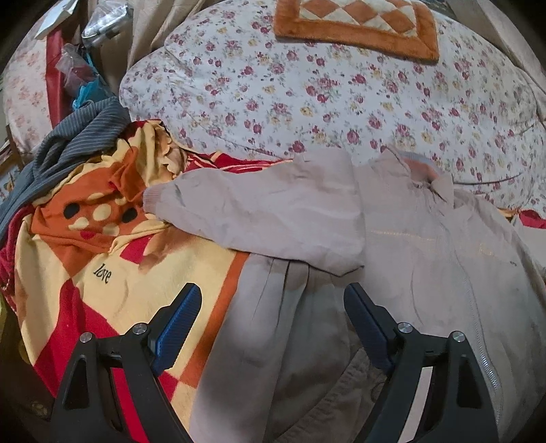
Q1. Say how far the surface at <137, 260> is from the beige zip jacket at <426, 259>. Measure in cm. Round it.
A1. approx. 34 centimetres

Q2. Say how far the big floral quilt at <341, 88> is from the surface at <351, 79>. Measure in cm. Round it.
A2. approx. 4 centimetres

Q3. Say how far the surface at <337, 324> is from the surface at <266, 283>. Measure in cm. Round it.
A3. approx. 7 centimetres

